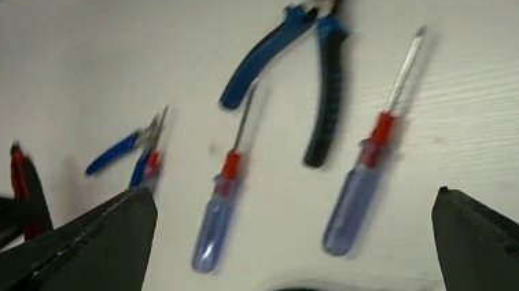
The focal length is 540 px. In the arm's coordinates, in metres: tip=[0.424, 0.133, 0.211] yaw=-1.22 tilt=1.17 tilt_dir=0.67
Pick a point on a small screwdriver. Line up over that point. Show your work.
Small screwdriver: pixel (360, 184)
Where the gripper would land: (513, 217)
Gap right in the picture ≈ -0.092 m
Gap up in the picture ≈ 0.024 m
Picture right, in the arm's axes = (cos(yaw), sin(yaw)) = (cos(-1.22), sin(-1.22)) = (0.344, -0.939)
Picture up, in the arm's axes = (-sin(yaw), cos(yaw)) = (0.939, 0.344)
Move = gap right × picture right + gap up × picture up = -0.092 × (0.344, -0.939) + 0.024 × (0.939, 0.344) = (-0.009, 0.095) m
New position = tip + move = (0.424, 0.133) + (-0.009, 0.095) = (0.415, 0.228) m
Length of the move = √((-0.009)² + 0.095²) = 0.095 m
Lined up already (within 0.02 m)? 0.095 ≥ 0.02, so no
